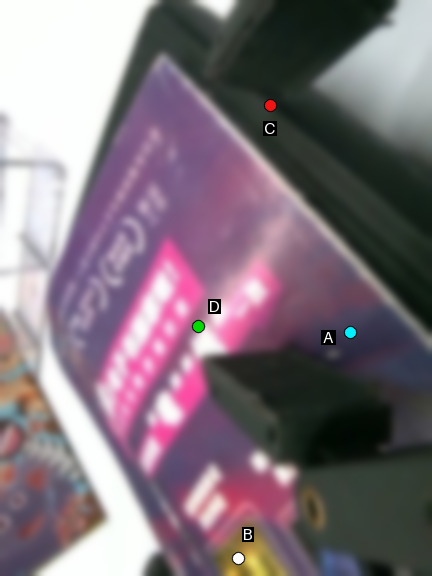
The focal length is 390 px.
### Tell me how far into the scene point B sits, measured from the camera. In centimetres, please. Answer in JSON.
{"answer_cm": 14.4}

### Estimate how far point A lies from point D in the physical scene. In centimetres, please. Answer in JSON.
{"answer_cm": 5.6}

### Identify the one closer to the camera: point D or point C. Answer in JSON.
{"answer": "point C"}

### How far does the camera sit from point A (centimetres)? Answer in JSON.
{"answer_cm": 8.8}

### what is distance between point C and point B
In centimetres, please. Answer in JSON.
{"answer_cm": 15.1}

